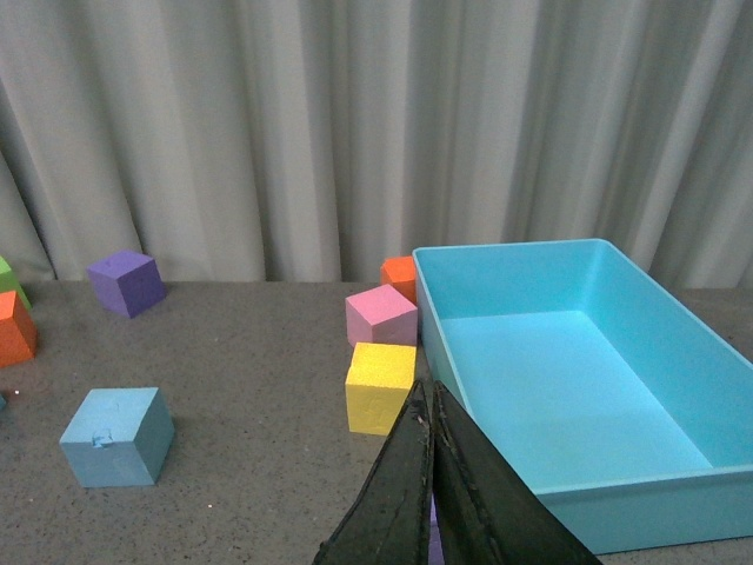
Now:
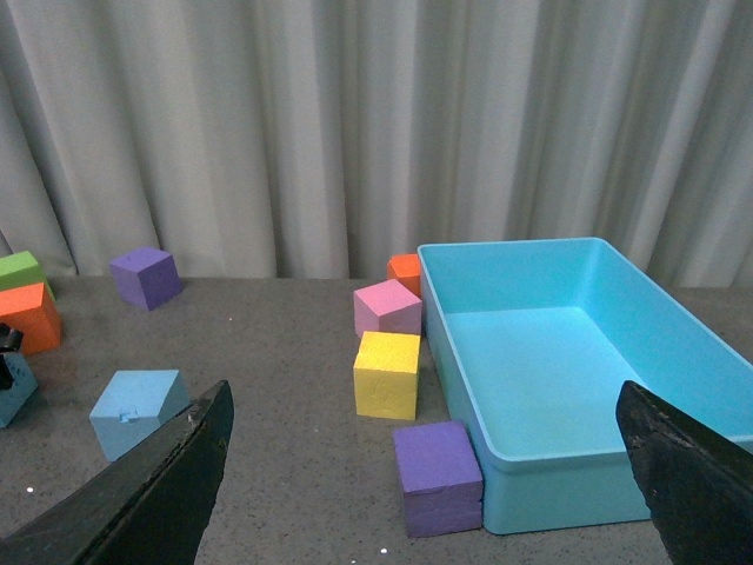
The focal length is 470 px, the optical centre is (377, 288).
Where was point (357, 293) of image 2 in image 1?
[349, 300]
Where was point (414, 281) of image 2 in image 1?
[409, 286]
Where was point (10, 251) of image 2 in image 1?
out of view
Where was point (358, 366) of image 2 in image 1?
[350, 382]
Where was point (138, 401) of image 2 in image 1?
[113, 424]
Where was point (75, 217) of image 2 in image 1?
[51, 219]
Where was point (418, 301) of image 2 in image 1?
[413, 308]
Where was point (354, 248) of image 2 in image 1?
[346, 250]
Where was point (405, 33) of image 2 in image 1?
[397, 23]
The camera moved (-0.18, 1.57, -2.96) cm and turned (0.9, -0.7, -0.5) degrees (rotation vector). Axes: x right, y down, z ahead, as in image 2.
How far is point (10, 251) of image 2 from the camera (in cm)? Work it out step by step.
Same point in image 1: out of view, so can't triangulate
Depth ≈ 70.6 cm
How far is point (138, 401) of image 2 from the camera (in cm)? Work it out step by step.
Same point in image 1: (113, 424)
Lens distortion: small
Without the rotation = (113, 424) rotated by (-0.9, 0.7, 0.5) degrees = (118, 429)
Shift in y = 429 - 401 = 28 px
Pixels from centre = 429 - 288 = 141 px
Depth = (focal length · move down - pixels from centre · move ahead) / shift = (470 · 1.57 - 141 · (-2.96)) / 28 = (737.9 - (-417.36)) / 28 = 1155.26 / 28 = 41.3 cm
